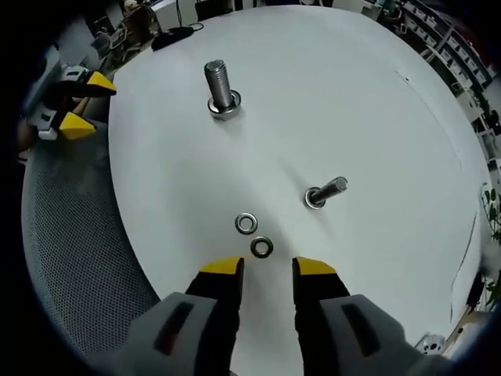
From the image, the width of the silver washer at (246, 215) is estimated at 0.02m.
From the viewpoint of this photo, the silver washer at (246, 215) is 0.14m away.
